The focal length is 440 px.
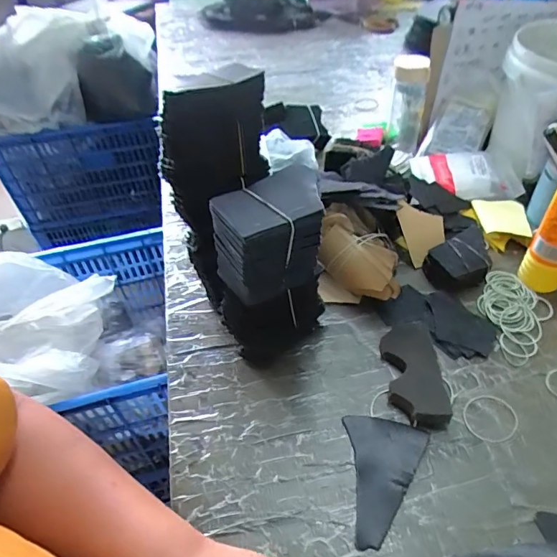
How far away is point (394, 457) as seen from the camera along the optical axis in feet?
1.302

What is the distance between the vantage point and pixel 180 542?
306mm

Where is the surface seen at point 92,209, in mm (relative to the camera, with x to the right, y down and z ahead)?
(-593, -212, 1499)

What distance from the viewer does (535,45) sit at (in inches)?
28.26

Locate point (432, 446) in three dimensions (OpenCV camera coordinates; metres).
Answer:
(0.152, 0.166, 0.404)

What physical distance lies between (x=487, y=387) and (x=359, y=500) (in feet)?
0.633

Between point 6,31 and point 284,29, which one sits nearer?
point 6,31

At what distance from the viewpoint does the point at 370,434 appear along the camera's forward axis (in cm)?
41.8

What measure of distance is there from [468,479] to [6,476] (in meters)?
0.379

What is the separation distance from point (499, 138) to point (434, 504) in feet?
1.917

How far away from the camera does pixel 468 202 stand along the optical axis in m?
0.681

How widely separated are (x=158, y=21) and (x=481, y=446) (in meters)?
1.335

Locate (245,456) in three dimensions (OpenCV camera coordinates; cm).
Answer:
(-3.1, 17.2, 41.0)

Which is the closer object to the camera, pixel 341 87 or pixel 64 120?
pixel 341 87

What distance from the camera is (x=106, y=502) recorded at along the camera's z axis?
32.0 cm

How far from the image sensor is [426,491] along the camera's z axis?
37.3cm

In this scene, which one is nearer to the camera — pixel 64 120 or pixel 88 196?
pixel 64 120

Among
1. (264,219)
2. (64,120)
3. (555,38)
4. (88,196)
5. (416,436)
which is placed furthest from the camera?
(88,196)

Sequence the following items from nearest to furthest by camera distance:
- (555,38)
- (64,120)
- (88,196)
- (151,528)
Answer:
(151,528) < (555,38) < (64,120) < (88,196)

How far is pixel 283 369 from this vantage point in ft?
1.592

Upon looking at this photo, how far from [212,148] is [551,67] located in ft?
1.510

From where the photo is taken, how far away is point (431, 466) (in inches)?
15.38

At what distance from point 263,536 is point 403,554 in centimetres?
11.9
